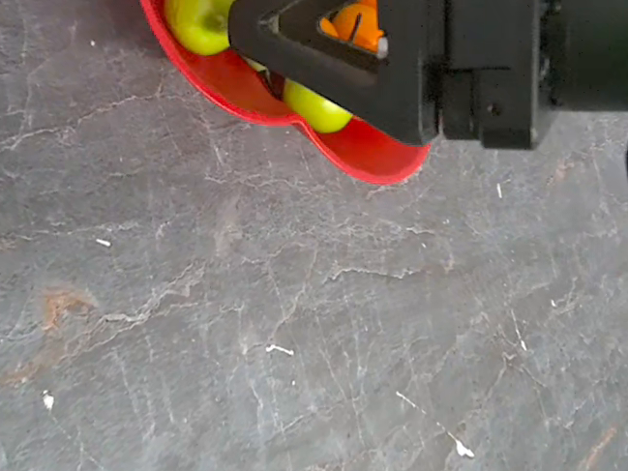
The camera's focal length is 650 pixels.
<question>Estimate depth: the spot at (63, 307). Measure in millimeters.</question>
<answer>223 millimeters</answer>
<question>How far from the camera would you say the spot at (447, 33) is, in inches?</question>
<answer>6.6 inches</answer>
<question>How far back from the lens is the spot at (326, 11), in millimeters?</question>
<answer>207 millimeters</answer>
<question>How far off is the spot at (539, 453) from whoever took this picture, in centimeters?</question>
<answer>41.6 centimeters</answer>
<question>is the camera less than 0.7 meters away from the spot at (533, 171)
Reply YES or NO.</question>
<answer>YES</answer>
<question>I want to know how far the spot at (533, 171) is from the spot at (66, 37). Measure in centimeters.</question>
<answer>33.5 centimeters</answer>
